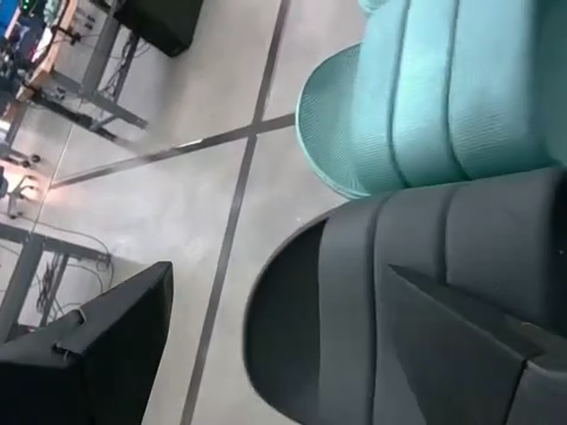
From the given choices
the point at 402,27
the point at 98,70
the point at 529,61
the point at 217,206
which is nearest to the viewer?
the point at 529,61

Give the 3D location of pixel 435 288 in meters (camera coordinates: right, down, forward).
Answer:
(0.034, 0.017, 0.091)

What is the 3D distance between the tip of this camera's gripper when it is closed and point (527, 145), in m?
0.083

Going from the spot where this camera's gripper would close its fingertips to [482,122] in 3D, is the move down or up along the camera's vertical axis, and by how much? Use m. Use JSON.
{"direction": "up", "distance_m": 0.048}

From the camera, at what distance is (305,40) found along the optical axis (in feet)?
6.666

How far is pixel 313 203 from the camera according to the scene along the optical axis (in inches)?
63.65

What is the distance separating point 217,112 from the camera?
2.377 m

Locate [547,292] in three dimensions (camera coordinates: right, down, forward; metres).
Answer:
(0.057, 0.017, 0.087)

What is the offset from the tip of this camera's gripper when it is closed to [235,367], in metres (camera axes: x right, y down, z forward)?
(-0.206, 0.640, 1.496)

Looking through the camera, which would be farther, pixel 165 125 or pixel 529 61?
pixel 165 125

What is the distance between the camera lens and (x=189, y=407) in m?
1.698

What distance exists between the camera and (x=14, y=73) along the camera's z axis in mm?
2794

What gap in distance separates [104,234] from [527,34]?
3.163m

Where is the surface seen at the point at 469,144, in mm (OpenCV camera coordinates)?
(61, -22, 132)

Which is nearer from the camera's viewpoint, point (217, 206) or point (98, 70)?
point (217, 206)

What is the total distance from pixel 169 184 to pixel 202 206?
0.469 metres

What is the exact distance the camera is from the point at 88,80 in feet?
9.303

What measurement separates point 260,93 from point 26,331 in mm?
1936

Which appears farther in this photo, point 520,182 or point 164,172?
point 164,172

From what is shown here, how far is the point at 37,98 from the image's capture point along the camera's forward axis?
2943mm

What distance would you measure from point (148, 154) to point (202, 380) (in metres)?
1.803

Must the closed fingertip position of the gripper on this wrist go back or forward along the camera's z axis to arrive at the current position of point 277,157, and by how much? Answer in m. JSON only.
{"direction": "forward", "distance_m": 1.764}

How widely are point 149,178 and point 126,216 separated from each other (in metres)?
0.340

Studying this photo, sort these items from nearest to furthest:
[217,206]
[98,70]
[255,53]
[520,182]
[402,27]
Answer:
[520,182], [402,27], [217,206], [255,53], [98,70]

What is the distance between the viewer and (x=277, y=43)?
7.212 ft

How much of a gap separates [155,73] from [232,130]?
156.4cm

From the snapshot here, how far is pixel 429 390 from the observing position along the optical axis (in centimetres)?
8.5
